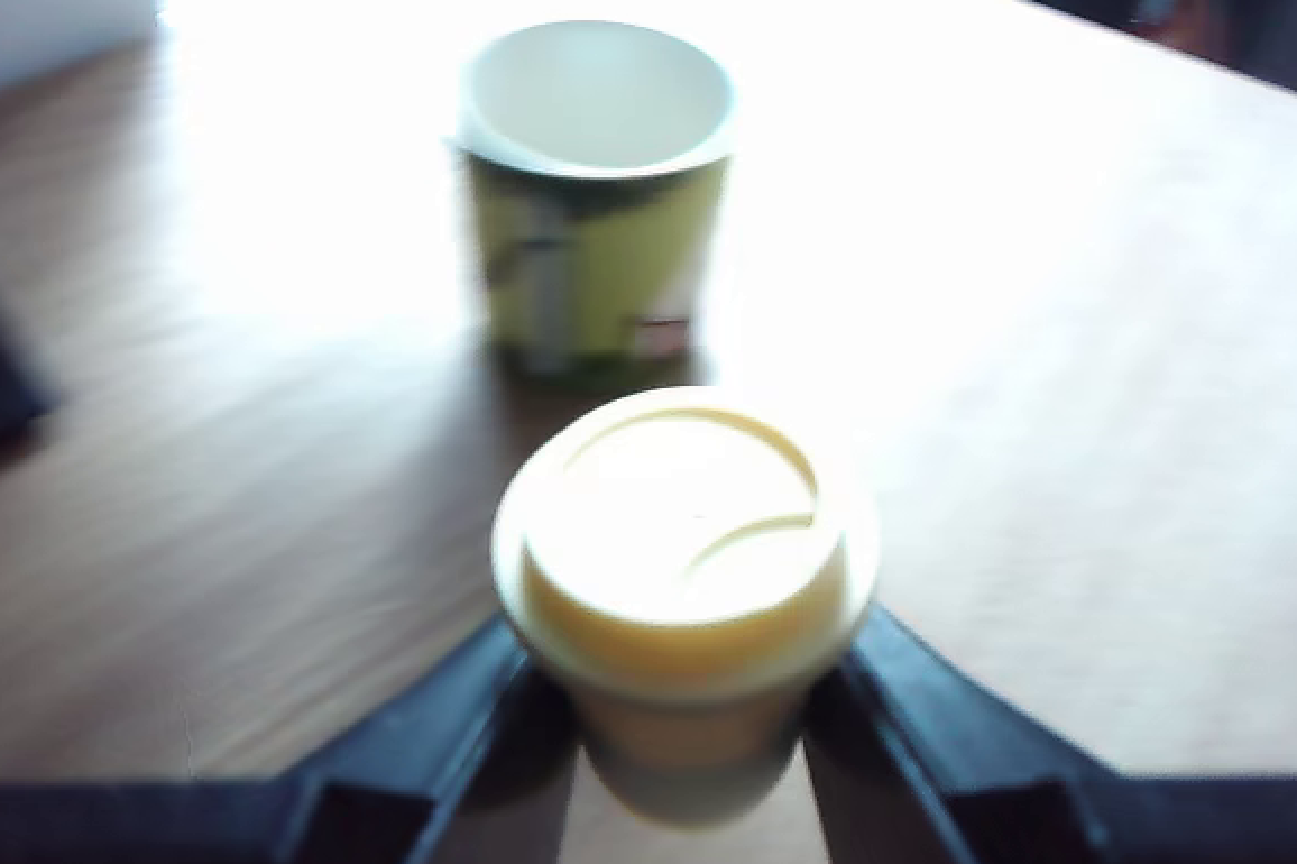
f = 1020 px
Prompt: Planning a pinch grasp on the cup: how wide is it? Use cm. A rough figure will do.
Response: 6 cm

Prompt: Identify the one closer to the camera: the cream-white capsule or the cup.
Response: the cream-white capsule

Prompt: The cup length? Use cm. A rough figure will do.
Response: 10 cm

